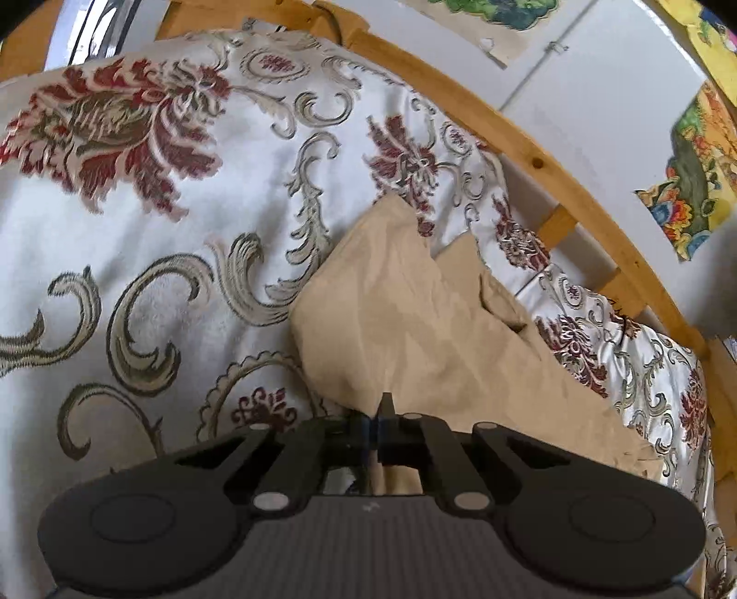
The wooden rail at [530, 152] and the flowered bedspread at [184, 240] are 54 cm apart.
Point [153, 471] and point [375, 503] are 5 cm apart.
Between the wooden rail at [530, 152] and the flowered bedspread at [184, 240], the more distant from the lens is the wooden rail.
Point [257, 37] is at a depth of 26 cm.
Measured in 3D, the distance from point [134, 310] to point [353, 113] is 27 cm.
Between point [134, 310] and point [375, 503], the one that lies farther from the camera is point [134, 310].
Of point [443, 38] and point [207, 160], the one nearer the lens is point [207, 160].
